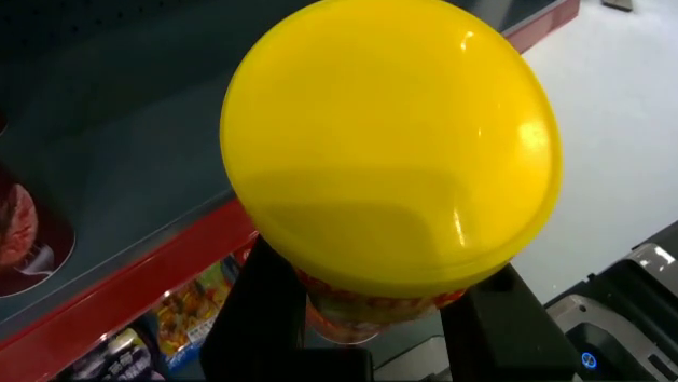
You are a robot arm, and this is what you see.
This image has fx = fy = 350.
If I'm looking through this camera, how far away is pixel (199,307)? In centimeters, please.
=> 57.6
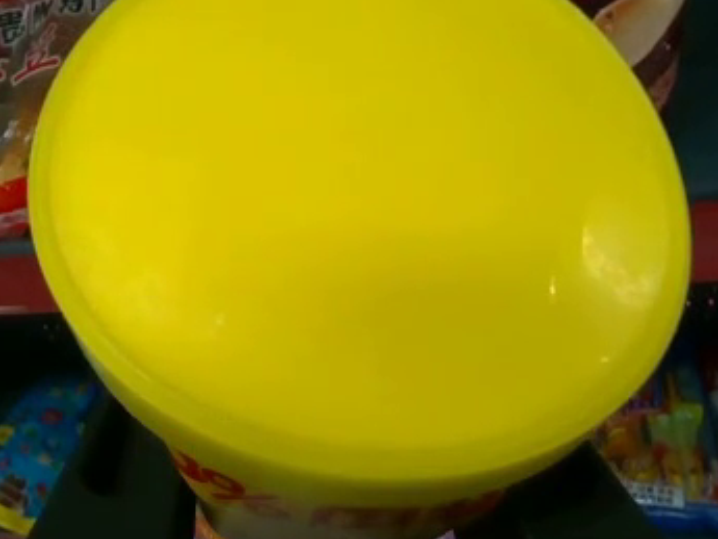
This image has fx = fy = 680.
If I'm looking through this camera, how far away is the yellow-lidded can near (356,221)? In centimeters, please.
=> 6.2
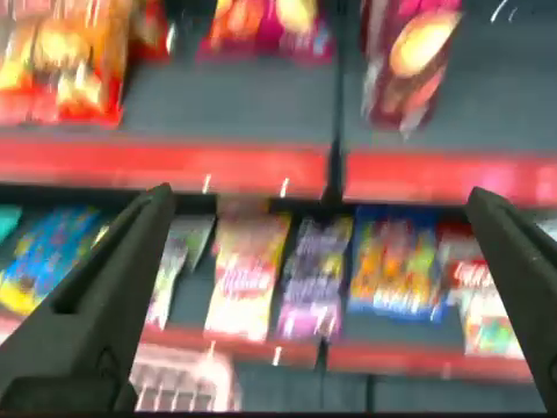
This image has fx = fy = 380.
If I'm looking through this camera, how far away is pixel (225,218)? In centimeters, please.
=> 77.3
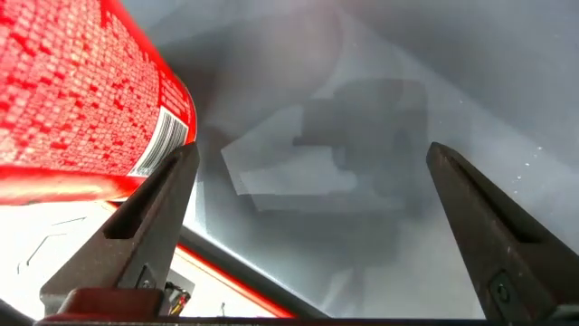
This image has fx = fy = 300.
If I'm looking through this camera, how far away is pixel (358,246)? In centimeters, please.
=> 14.0
